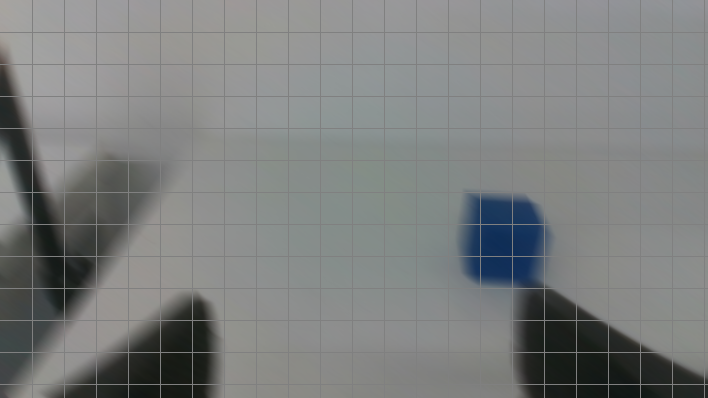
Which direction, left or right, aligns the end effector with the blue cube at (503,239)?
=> right
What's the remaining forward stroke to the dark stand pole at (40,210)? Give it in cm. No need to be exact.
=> 27
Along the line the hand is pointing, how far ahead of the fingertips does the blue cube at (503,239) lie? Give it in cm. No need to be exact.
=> 23
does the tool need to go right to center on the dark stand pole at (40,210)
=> no
